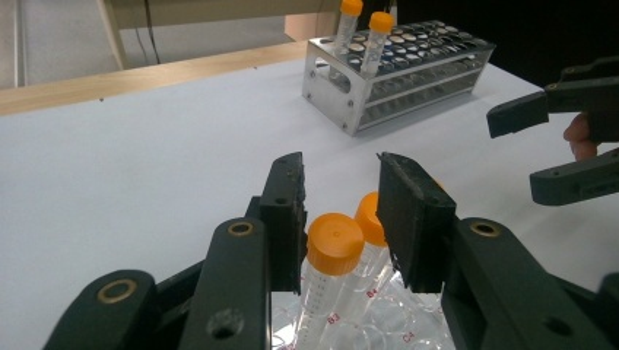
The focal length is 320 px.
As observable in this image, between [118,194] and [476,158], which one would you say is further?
[476,158]

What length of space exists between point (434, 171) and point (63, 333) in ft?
1.102

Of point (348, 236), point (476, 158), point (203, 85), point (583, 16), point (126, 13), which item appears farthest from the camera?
point (126, 13)

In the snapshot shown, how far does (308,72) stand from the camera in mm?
386

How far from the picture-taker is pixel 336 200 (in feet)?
0.958

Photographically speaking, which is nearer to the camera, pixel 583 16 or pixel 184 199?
pixel 184 199

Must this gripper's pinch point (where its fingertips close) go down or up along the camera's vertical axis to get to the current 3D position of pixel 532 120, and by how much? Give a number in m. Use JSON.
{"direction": "up", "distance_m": 0.048}

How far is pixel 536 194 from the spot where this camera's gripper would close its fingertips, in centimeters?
13.4

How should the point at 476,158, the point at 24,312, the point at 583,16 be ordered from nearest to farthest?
the point at 24,312, the point at 476,158, the point at 583,16

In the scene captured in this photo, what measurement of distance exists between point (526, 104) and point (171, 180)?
29.3cm

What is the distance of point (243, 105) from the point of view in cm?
38.6

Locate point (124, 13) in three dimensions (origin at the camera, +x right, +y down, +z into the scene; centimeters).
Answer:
(-75.5, -66.1, 128.6)

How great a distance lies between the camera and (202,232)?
0.825 feet

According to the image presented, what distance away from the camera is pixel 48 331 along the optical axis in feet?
0.620

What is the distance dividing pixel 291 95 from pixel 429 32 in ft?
0.687

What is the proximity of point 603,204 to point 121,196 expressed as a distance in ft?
1.529

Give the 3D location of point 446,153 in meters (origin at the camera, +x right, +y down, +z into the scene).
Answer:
(0.156, -0.024, 0.361)

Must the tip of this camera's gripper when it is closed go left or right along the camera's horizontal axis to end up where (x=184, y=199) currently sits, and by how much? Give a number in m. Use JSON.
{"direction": "left", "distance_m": 0.117}

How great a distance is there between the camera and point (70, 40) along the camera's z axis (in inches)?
76.11

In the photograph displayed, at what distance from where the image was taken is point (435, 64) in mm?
370

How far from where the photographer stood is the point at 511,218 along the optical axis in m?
0.299

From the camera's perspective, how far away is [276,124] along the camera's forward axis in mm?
366

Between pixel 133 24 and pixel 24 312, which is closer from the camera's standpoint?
pixel 24 312

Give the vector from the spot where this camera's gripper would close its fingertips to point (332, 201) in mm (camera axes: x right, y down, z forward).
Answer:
(11, 17, 176)

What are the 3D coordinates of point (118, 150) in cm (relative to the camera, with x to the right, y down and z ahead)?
(-18.4, -2.3, 30.6)

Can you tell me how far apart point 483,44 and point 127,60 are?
151.9 centimetres

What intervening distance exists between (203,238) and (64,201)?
0.396ft
